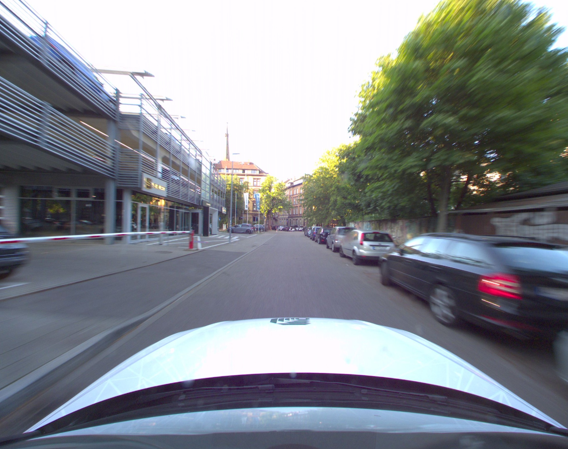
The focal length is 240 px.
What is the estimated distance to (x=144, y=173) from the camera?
14.5 m

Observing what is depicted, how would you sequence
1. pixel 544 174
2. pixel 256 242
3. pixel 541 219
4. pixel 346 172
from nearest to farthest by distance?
pixel 541 219 → pixel 544 174 → pixel 346 172 → pixel 256 242

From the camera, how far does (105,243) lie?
13.3 metres

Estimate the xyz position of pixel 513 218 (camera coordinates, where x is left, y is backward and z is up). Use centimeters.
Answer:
(-711, -738, 18)

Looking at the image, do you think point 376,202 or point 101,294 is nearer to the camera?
point 101,294

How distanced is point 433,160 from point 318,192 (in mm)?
24283

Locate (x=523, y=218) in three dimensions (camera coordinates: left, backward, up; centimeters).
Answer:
(-709, -704, 18)

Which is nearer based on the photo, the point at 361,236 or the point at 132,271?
the point at 132,271

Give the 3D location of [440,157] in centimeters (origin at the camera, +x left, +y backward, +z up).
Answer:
(-476, -728, 199)

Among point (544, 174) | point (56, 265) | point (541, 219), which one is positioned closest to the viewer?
point (541, 219)

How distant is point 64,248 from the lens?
1177 cm

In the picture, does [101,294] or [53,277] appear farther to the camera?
[53,277]

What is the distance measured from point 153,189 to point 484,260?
16.3 metres

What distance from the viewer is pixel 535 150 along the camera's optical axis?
8.22 meters

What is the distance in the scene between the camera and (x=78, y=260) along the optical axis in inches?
344

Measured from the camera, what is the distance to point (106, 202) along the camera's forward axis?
13.3 metres

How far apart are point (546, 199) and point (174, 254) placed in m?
13.8

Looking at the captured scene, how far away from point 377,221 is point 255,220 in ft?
186

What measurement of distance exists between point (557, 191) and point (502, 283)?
25.9 feet

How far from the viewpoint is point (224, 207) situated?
3937cm

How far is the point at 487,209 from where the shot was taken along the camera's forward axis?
8.35 meters

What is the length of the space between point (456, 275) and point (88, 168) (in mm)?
15112

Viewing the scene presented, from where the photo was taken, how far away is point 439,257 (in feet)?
14.0
